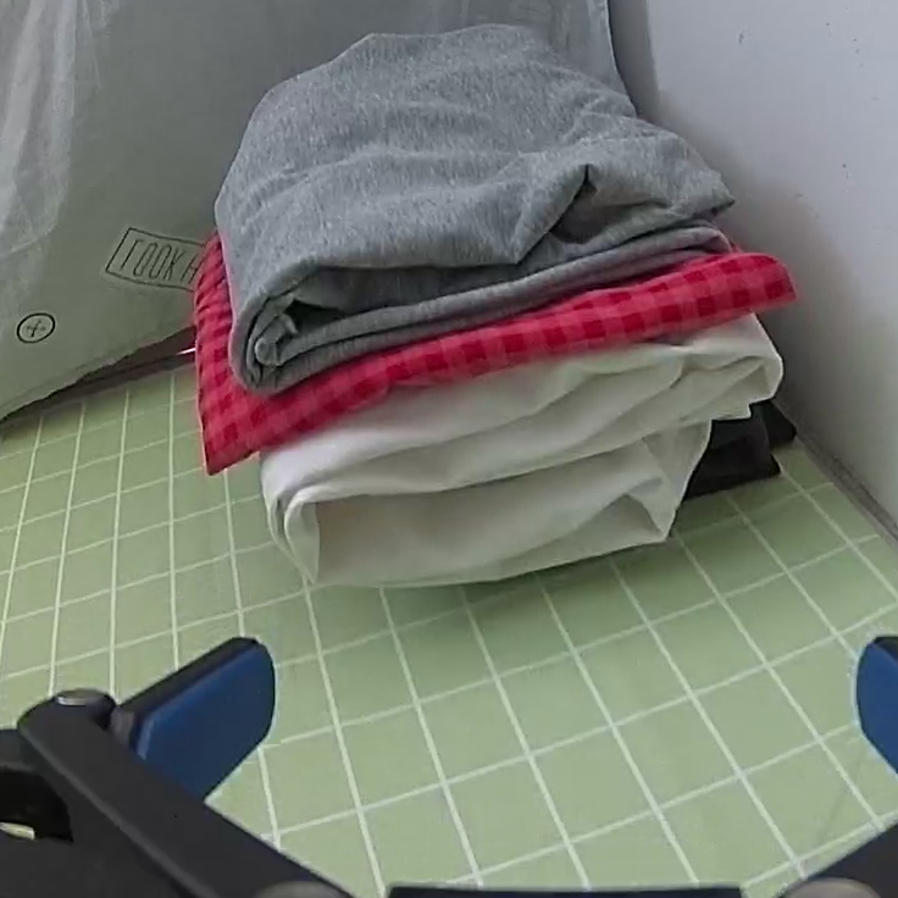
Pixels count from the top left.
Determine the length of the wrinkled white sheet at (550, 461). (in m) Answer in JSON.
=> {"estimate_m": 0.210}
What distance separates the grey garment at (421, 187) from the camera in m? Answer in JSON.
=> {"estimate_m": 0.410}
